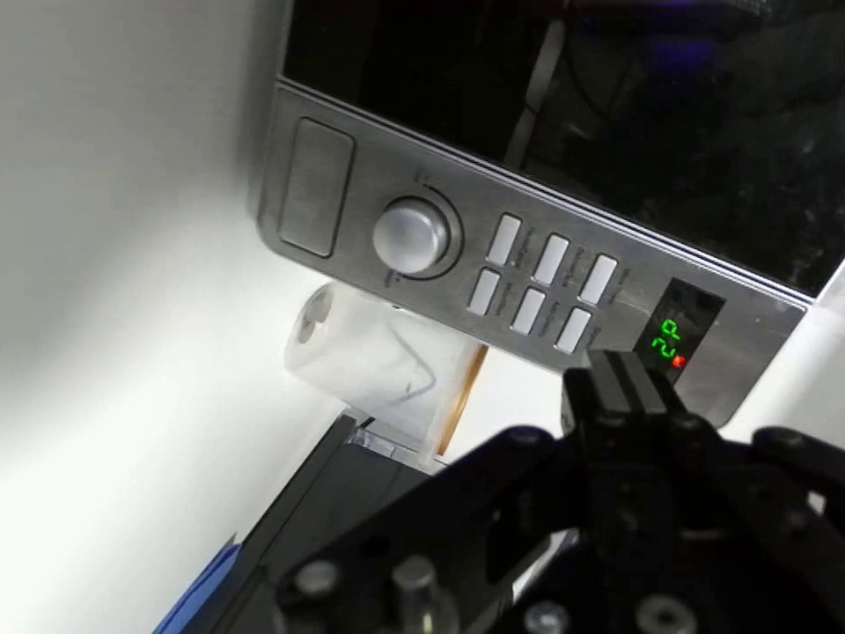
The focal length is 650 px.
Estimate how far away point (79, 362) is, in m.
0.240
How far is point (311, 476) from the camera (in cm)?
63.8
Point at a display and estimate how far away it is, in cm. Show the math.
Pixel: (689, 317)
Opposite edges: (651, 314), (700, 343)
Size in pixels = √((700 − 651)² + (343 − 314)²) = 57 px
True size ≈ 2.4 cm
Distance = focal length × true size / size in pixels = 650 × 2.4 / 57 = 27.4 cm
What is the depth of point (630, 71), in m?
0.232
